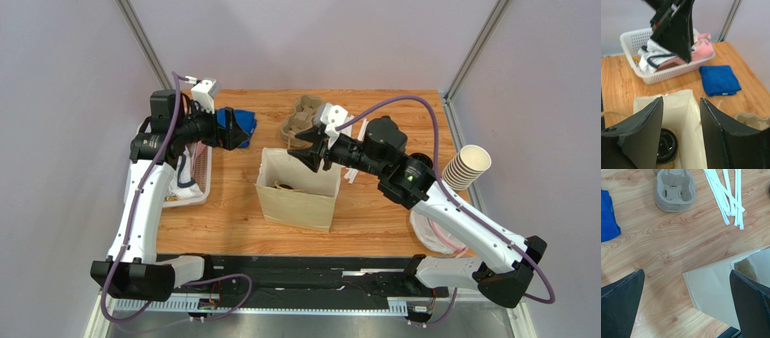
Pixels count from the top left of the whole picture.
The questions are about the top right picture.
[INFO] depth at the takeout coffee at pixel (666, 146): 41 centimeters
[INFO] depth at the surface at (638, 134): 7 centimeters
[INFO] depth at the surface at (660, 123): 13 centimeters
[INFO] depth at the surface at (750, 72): 78 centimeters
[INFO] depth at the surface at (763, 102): 67 centimeters
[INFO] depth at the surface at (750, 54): 78 centimeters
